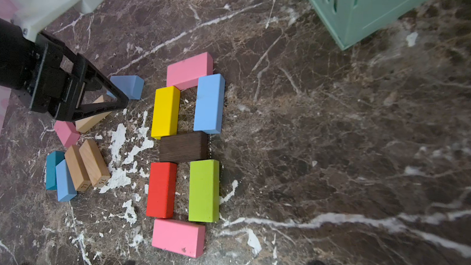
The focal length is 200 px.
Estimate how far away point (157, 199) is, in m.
0.23
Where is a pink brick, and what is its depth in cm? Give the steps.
Pixel: (186, 71)
Edges: (166, 81), (213, 64)
Size in pixels = sqrt((213 - 166)^2 + (81 - 64)^2) = 50 px
Actual size ≈ 6.4 cm
Depth = focal length * actual size / size in pixels = 200 * 6.4 / 50 = 25.6 cm
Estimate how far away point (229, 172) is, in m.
0.21
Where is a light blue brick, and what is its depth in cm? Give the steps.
Pixel: (209, 107)
Edges: (206, 133), (212, 75)
Size in pixels = sqrt((212 - 206)^2 + (133 - 75)^2) = 58 px
Actual size ≈ 6.3 cm
Depth = focal length * actual size / size in pixels = 200 * 6.3 / 58 = 21.7 cm
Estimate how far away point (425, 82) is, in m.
0.15
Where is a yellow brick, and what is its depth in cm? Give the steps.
Pixel: (166, 100)
Edges: (163, 136), (168, 86)
Size in pixels = sqrt((168 - 163)^2 + (136 - 86)^2) = 50 px
Actual size ≈ 6.0 cm
Depth = focal length * actual size / size in pixels = 200 * 6.0 / 50 = 24.0 cm
